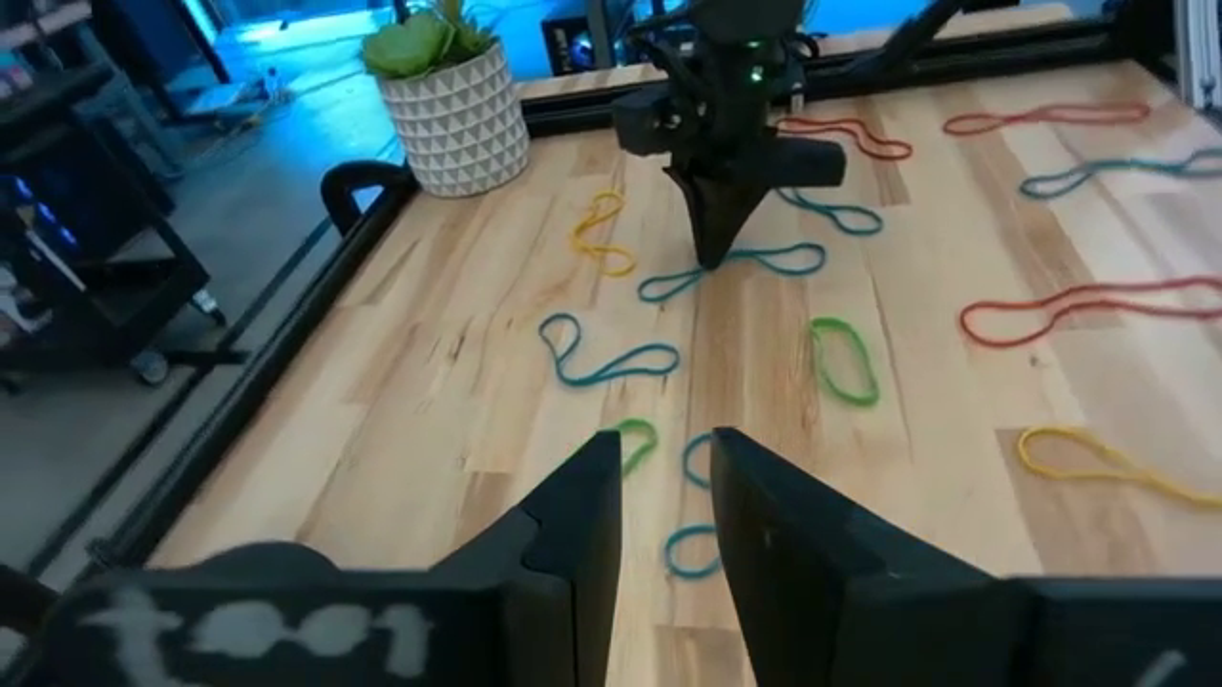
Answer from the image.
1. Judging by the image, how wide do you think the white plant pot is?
12.5 centimetres
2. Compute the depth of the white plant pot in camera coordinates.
59.5 centimetres
